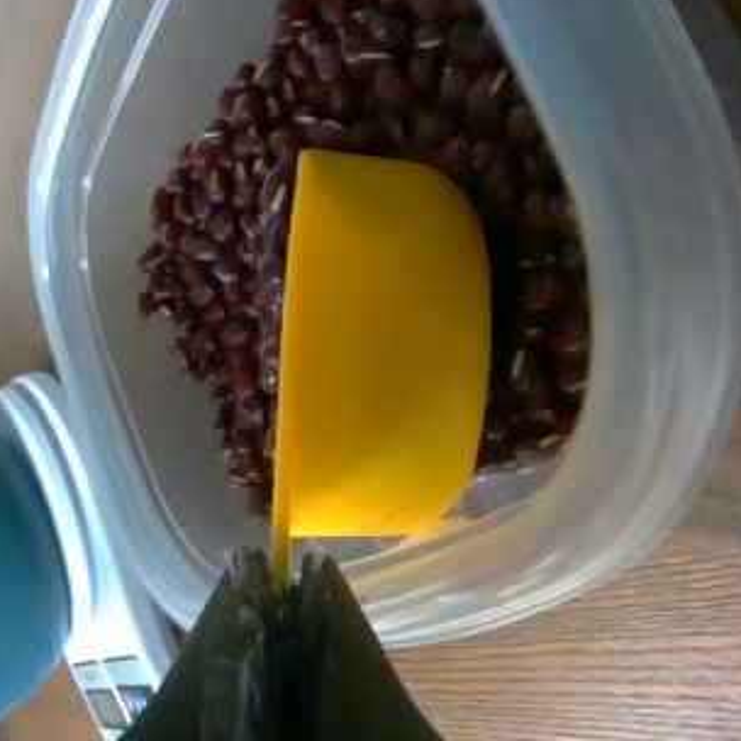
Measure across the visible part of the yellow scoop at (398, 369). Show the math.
Real span ≈ 2.9 cm
Edge pixels: (281, 364), (486, 374)
Span in pixels = sqrt((486 - 281)^2 + (374 - 364)^2) = 205 px
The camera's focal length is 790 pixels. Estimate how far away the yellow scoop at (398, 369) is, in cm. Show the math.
Distance = focal length * real span / span in pixels = 790 * 2.9 / 205 = 11.2 cm
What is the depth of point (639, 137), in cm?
7.0
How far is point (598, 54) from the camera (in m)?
0.07
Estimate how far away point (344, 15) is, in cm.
13.6
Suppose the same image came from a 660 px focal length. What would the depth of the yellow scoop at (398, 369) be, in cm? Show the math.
Distance = focal length * real span / span in pixels = 660 * 2.9 / 205 = 9.3 cm
